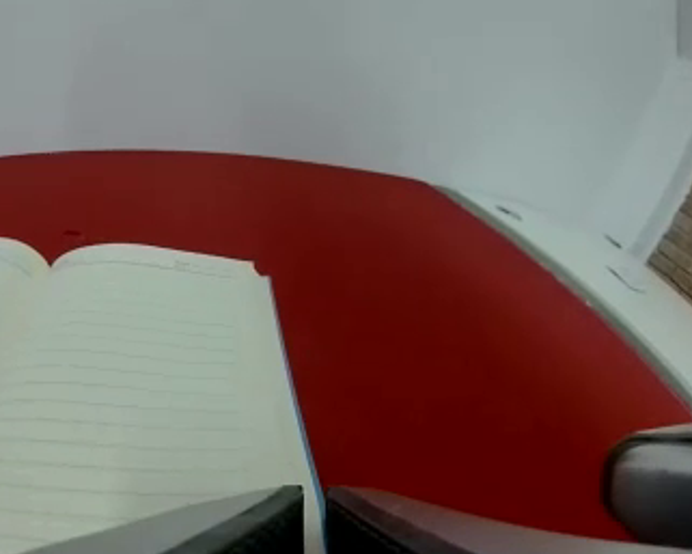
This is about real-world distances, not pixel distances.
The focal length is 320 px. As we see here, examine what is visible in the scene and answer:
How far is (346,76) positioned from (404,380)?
48.7cm

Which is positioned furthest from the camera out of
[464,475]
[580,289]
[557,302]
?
[580,289]

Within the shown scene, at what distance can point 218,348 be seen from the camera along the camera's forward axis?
167mm

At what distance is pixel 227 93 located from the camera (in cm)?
43.6

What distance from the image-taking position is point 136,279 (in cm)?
19.2

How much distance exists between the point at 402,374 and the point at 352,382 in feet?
0.12

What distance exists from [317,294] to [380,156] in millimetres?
436

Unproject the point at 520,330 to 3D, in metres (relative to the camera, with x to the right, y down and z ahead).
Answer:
(0.161, 0.046, 0.282)

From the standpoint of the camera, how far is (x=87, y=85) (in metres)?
0.34

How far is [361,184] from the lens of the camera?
1.677 ft

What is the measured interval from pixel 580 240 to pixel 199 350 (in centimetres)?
90.0

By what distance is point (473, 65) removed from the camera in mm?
553

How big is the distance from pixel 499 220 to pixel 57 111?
2.396 ft

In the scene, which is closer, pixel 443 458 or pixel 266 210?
pixel 443 458

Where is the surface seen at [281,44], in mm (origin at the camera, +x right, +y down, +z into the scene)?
(-85, -341, 427)

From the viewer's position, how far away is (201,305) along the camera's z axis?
0.19 m

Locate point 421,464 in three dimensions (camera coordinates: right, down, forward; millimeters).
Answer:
(39, 91, 143)

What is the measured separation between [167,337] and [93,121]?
1.374 ft

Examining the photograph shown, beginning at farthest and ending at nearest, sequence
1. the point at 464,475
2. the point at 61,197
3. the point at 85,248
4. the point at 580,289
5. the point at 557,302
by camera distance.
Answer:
the point at 580,289 > the point at 557,302 > the point at 61,197 > the point at 85,248 > the point at 464,475

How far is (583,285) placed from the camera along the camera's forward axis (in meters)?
0.47

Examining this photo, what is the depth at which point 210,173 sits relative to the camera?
0.39 metres

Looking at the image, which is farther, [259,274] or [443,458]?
[259,274]

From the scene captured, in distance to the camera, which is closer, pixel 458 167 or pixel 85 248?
pixel 85 248
